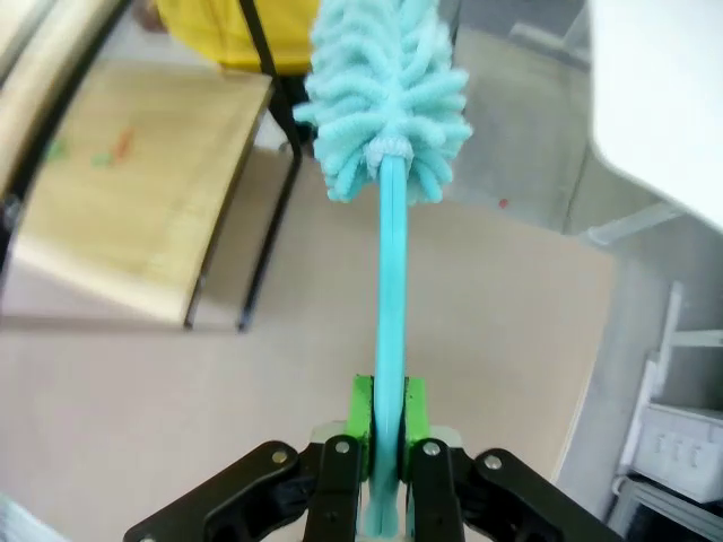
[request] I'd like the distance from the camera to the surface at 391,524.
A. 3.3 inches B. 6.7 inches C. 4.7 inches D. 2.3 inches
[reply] C. 4.7 inches
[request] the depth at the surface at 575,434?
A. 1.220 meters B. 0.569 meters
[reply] A. 1.220 meters
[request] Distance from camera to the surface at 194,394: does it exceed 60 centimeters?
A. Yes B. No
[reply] B. No
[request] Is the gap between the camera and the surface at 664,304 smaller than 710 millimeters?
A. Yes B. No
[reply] B. No
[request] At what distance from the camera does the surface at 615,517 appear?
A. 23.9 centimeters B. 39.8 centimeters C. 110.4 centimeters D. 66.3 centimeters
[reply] C. 110.4 centimeters
